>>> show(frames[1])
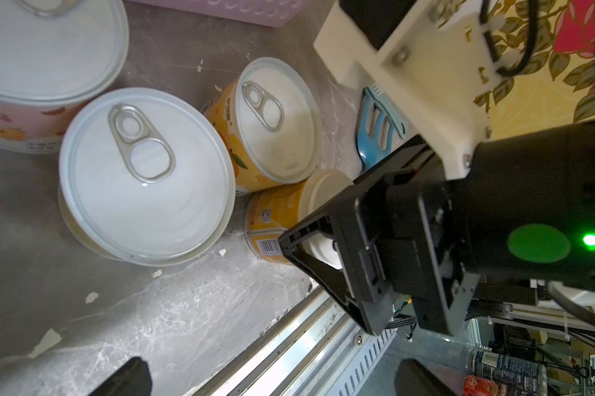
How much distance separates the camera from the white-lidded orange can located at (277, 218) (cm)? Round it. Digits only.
19
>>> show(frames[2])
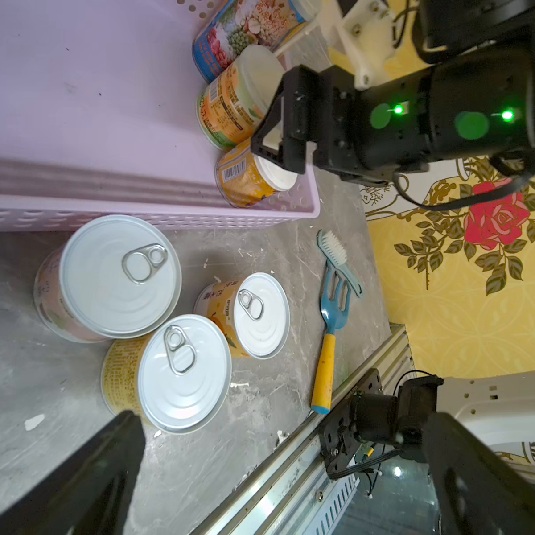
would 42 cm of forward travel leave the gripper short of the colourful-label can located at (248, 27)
nope
